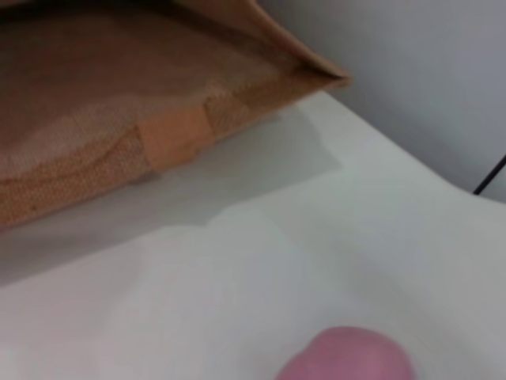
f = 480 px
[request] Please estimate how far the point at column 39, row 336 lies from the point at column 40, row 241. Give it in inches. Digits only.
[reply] 2.0
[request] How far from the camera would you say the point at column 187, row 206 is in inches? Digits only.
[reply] 10.7
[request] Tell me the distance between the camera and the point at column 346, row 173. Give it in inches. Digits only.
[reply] 12.1
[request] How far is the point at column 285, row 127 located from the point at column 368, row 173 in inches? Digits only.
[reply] 2.5
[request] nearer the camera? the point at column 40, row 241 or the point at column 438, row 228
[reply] point at column 40, row 241
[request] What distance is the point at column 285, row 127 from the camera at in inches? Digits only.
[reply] 12.8
